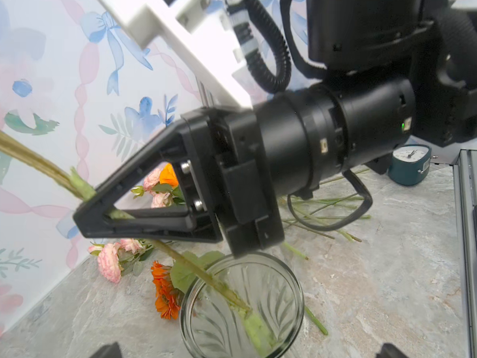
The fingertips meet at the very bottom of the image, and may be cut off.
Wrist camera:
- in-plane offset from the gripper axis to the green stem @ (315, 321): Right by 0.101 m, then down by 0.239 m
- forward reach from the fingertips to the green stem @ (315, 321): 0.220 m
